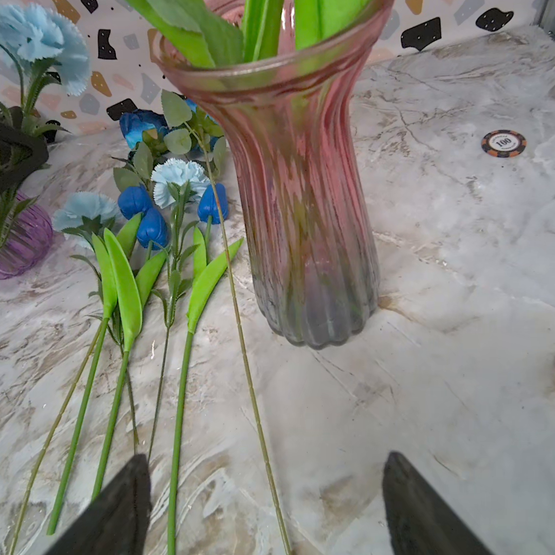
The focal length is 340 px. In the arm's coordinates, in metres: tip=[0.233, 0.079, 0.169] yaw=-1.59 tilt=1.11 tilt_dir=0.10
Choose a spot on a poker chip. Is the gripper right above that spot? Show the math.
Poker chip: pixel (502, 142)
Spot straight below the gripper: (326, 512)
Error right in the picture ≈ 0.214 m
Error up in the picture ≈ 0.303 m
Picture right, in the arm's axes = (cos(yaw), sin(yaw)) = (cos(-1.59), sin(-1.59)) = (-0.019, -1.000)
Picture up, in the arm's axes = (-sin(yaw), cos(yaw)) = (1.000, -0.019)
Move = error right × picture right + error up × picture up = 0.214 × (-0.019, -1.000) + 0.303 × (1.000, -0.019) = (0.299, -0.220) m
New position = tip + move = (0.233, 0.079) + (0.299, -0.220) = (0.532, -0.141) m
Length of the move = √(0.299² + (-0.220)²) = 0.371 m
Lined up (within 0.02 m)? 0.371 ≥ 0.02, so no
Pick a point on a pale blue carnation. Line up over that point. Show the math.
Pale blue carnation: pixel (175, 171)
Spot straight below the gripper: (326, 512)
Error right in the picture ≈ -0.133 m
Error up in the picture ≈ 0.297 m
Picture right, in the arm's axes = (cos(yaw), sin(yaw)) = (cos(-1.59), sin(-1.59)) = (-0.019, -1.000)
Picture up, in the arm's axes = (-sin(yaw), cos(yaw)) = (1.000, -0.019)
Move = error right × picture right + error up × picture up = -0.133 × (-0.019, -1.000) + 0.297 × (1.000, -0.019) = (0.300, 0.127) m
New position = tip + move = (0.233, 0.079) + (0.300, 0.127) = (0.533, 0.206) m
Length of the move = √(0.300² + 0.127²) = 0.326 m
Lined up to begin with (within 0.02 m)? 0.326 ≥ 0.02, so no
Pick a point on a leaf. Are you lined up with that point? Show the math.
Leaf: pixel (129, 299)
Spot straight below the gripper: (326, 512)
Error right in the picture ≈ -0.173 m
Error up in the picture ≈ 0.164 m
Picture right, in the arm's axes = (cos(yaw), sin(yaw)) = (cos(-1.59), sin(-1.59)) = (-0.019, -1.000)
Picture up, in the arm's axes = (-sin(yaw), cos(yaw)) = (1.000, -0.019)
Move = error right × picture right + error up × picture up = -0.173 × (-0.019, -1.000) + 0.164 × (1.000, -0.019) = (0.167, 0.170) m
New position = tip + move = (0.233, 0.079) + (0.167, 0.170) = (0.400, 0.249) m
Length of the move = √(0.167² + 0.170²) = 0.238 m
Lined up (within 0.02 m)? 0.238 ≥ 0.02, so no
